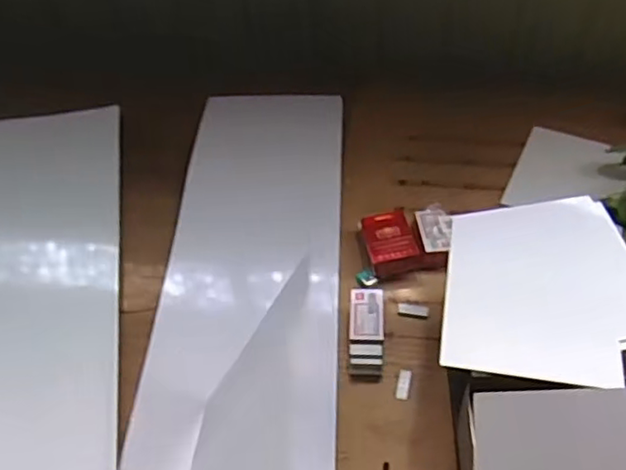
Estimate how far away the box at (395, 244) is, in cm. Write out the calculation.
Edge pixels: (381, 213), (401, 274)
Physical size ≈ 7.9 cm
Size in the image = √((401 - 381)² + (274 - 213)²) = 64 px
Focal length ≈ 630 px
Distance = focal length · physical size / size in the image = 630 · 7.9 / 64 = 77.8 cm
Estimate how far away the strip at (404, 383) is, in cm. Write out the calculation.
Edge pixels: (406, 369), (401, 400)
Physical size ≈ 3.3 cm
Size in the image = √((406 - 401)² + (400 - 369)²) = 31 px
Distance = focal length · physical size / size in the image = 630 · 3.3 / 31 = 67.1 cm
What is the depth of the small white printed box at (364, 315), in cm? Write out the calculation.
Edge pixels: (366, 288), (366, 341)
Physical size ≈ 6.0 cm
Size in the image = 341 - 288 = 53 px
Distance = focal length · physical size / size in the image = 630 · 6.0 / 53 = 71.3 cm
